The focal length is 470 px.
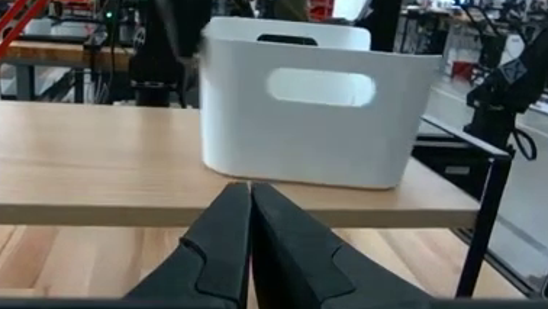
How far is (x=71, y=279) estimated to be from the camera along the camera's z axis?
1.275 feet

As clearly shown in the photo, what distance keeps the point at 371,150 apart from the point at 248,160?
73 mm

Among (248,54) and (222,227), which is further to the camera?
(248,54)

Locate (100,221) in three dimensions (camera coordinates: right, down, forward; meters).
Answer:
(-0.093, 0.036, 0.244)

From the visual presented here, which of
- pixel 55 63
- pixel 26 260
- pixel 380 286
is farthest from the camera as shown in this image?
pixel 55 63

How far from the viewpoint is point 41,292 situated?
0.367 m

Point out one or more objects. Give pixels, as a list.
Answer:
- shelf (7, 157)
- white basket (312, 106)

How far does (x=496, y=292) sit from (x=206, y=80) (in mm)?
351

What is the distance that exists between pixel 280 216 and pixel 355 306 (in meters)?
0.030

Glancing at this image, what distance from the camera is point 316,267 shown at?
2.69 inches

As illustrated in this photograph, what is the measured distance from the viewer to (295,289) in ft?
0.235

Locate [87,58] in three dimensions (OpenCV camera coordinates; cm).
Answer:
(-70.0, -35.8, 167.3)

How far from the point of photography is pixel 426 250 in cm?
51.7

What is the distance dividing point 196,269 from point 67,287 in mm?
364

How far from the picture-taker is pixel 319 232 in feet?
0.262

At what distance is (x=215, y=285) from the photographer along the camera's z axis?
0.201ft

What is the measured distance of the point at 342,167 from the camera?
294 millimetres

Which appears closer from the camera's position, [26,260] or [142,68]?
[26,260]
